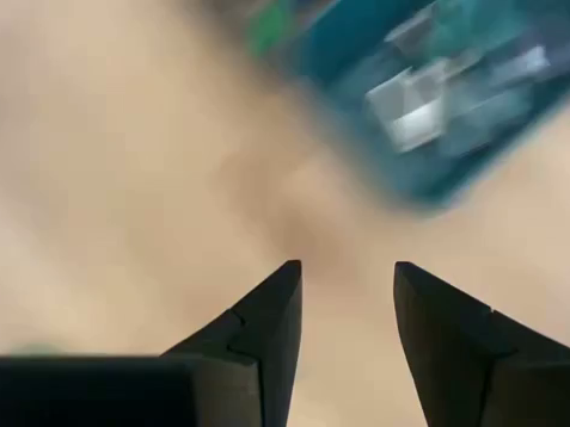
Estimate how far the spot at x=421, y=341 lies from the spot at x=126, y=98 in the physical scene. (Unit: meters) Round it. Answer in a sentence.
The 3D distance between the spot at x=126, y=98 and the spot at x=421, y=341 comes to 0.34 meters.
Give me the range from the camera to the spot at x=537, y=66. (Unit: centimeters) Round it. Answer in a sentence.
The spot at x=537, y=66 appears at a camera distance of 27 centimeters.
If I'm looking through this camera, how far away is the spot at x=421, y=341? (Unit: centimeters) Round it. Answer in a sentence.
Along the camera's viewing axis, the spot at x=421, y=341 is 8 centimeters out.
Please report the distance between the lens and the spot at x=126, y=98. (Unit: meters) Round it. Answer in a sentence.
The distance between the lens and the spot at x=126, y=98 is 0.35 meters.
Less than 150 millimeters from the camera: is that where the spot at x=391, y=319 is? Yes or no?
No.
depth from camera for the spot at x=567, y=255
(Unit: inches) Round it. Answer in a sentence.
From the viewpoint of this photo, the spot at x=567, y=255 is 11 inches away.
